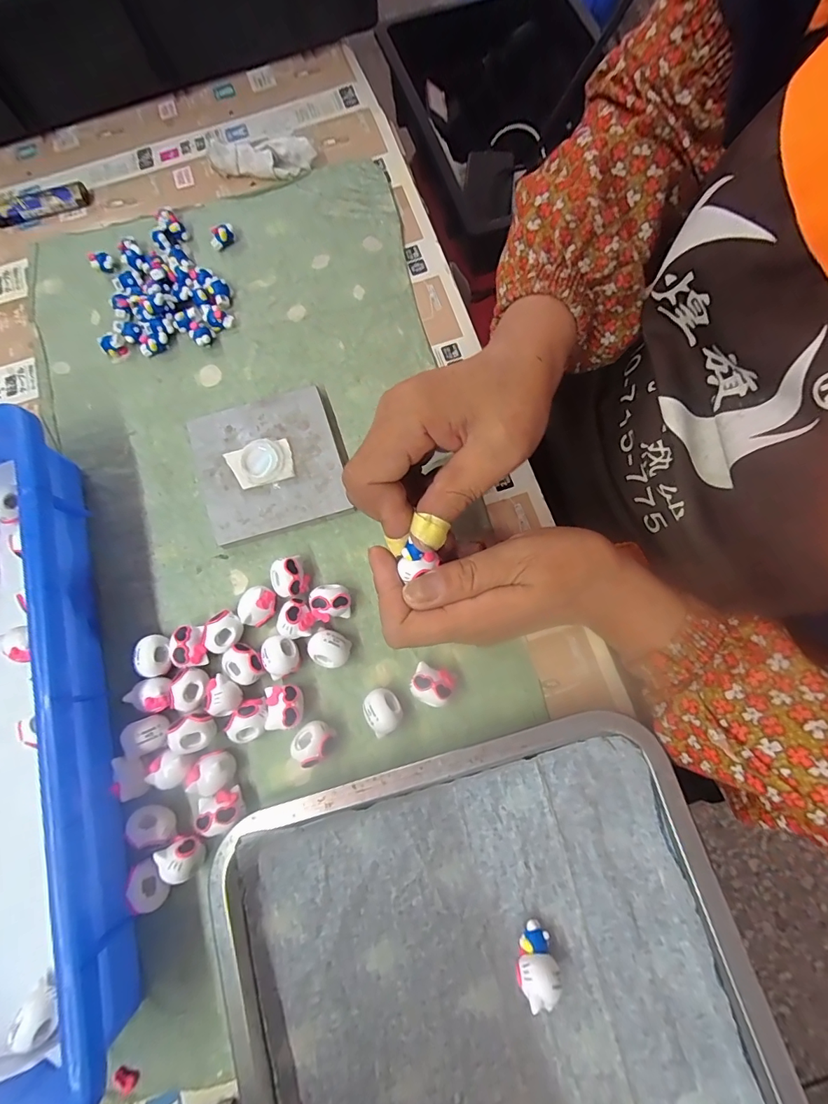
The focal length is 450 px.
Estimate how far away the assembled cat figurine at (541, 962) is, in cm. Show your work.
Edges: (527, 921), (549, 1012)
Real span ≈ 4.9 cm
Apparent span = √((549 - 527)² + (1012 - 921)²) = 94 px
Depth = focal length · real span / apparent span = 450 · 4.9 / 94 = 23.5 cm
